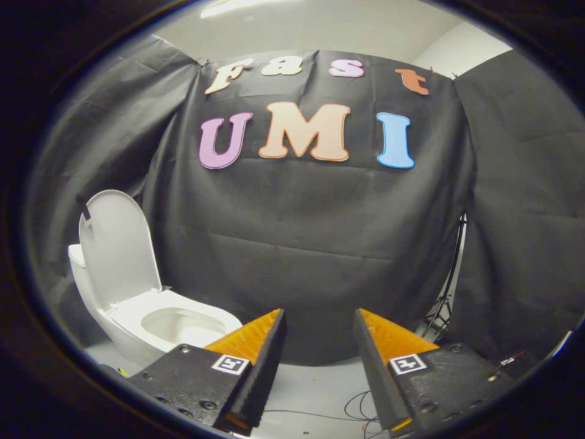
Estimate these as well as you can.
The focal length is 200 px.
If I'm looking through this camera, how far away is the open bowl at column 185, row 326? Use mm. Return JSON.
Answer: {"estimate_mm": 533}
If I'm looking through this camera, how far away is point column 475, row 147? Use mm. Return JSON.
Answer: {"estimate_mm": 605}
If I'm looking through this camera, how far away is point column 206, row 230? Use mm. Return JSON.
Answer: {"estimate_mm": 825}
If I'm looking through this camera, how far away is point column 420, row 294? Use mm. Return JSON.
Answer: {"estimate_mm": 754}
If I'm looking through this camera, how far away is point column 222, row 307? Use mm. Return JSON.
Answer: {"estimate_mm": 819}
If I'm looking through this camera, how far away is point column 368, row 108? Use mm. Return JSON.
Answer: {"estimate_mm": 704}
